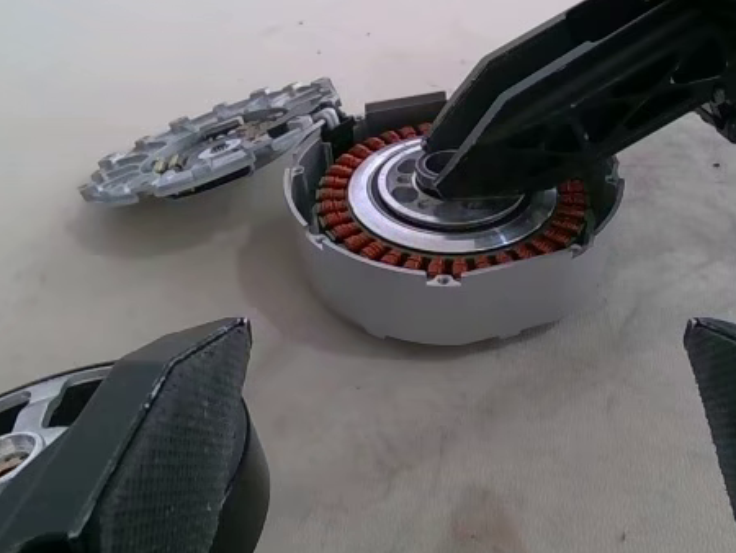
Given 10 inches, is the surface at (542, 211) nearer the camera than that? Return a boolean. true
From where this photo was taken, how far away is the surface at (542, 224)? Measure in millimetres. 165 millimetres
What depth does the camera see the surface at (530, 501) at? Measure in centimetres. 13 centimetres
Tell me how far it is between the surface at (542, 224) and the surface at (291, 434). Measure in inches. 3 inches
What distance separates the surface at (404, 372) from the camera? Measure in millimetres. 162 millimetres
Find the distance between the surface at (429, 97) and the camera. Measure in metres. 0.21 metres
